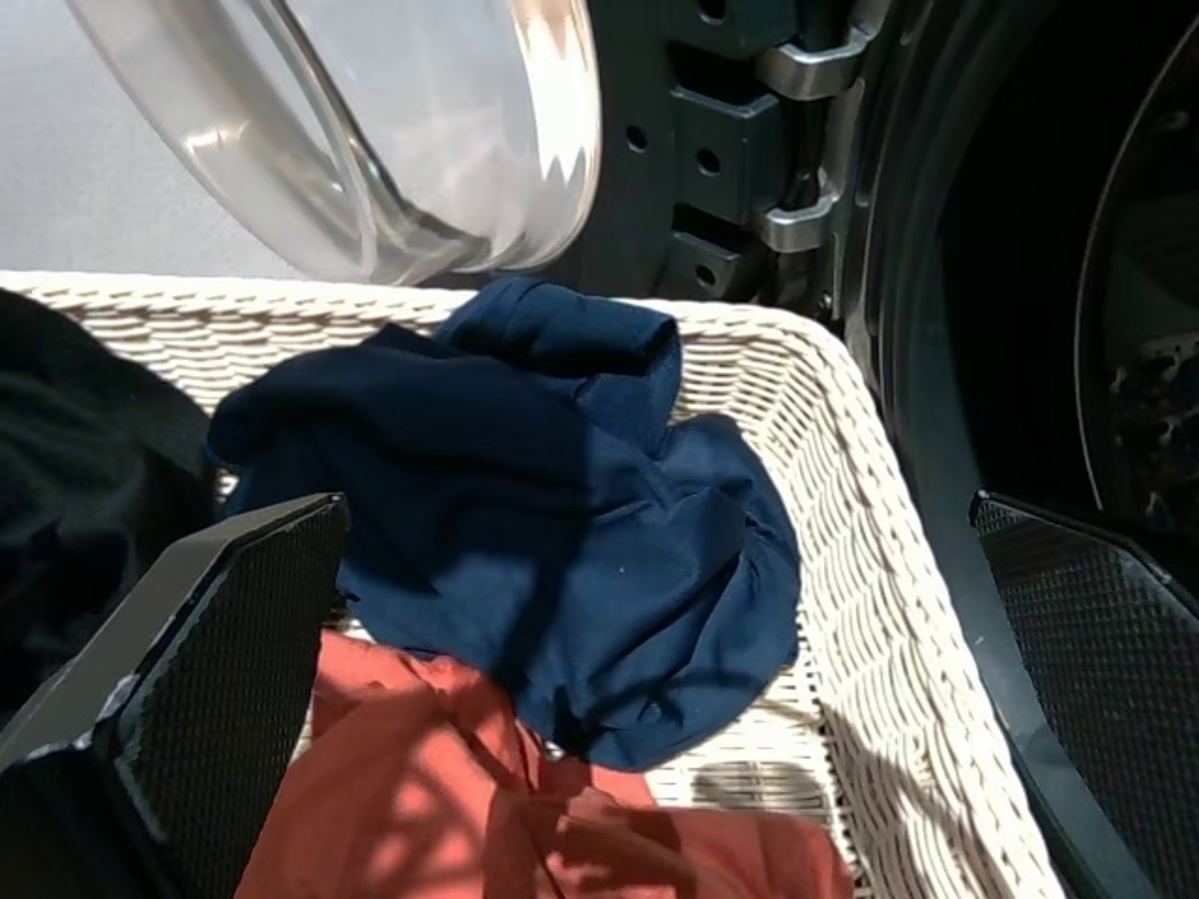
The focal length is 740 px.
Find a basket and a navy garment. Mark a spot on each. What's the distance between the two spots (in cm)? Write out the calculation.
Basket: at (872, 740), depth ≈ 24.1 cm
Navy garment: at (596, 553), depth ≈ 24.5 cm
Difference across the image ≈ 11.0 cm
Depth difference = 24.5 - 24.1 = 0.4 cm
Total distance = √(difference across the image² + depth difference²) = √(11.0² + 0.4²) = 11.0 cm
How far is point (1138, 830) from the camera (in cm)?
7.6
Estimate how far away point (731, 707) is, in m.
0.249
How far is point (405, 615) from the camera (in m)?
0.247
